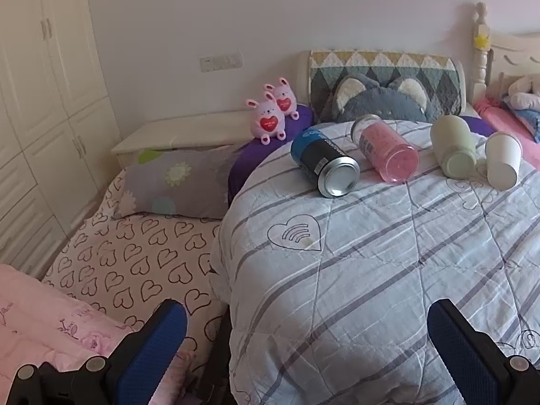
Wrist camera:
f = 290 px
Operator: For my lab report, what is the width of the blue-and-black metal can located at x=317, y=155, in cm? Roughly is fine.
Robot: approximately 6cm
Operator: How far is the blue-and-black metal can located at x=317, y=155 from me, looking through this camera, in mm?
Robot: approximately 403mm
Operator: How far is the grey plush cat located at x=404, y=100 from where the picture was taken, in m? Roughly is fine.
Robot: approximately 1.03m
